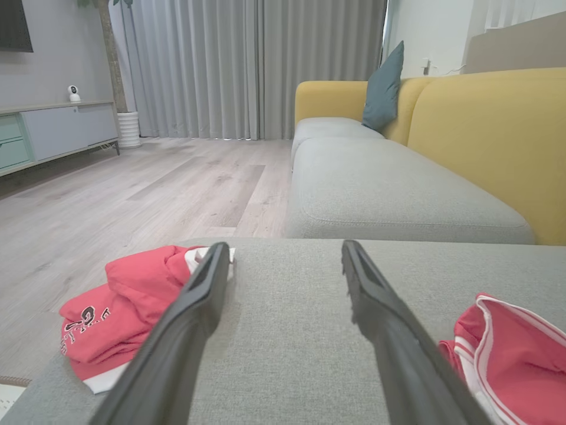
- What's the depth of the garment at 543,366 in this frame? Measure in cm. Leave out the unit.
= 21
- Tell me the distance from the viewpoint to the surface at 240,389. Measure in cm. Leave out the unit.
= 23
- Which is further into the scene, the surface at 383,59 or the surface at 464,18?
= surface at 383,59
- How far does the camera sit from the surface at 256,143? Measure in cm. Leave out the unit.
= 349
